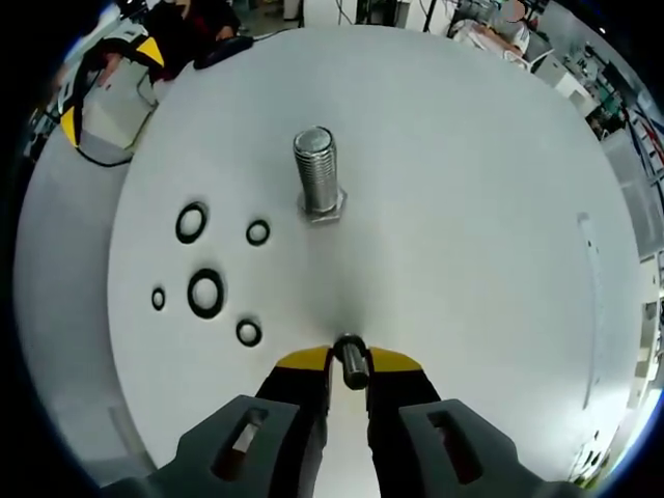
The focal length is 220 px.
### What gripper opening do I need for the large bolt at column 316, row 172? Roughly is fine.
Approximately 18 millimeters.

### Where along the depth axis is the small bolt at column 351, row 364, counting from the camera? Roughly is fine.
Approximately 93 millimeters.

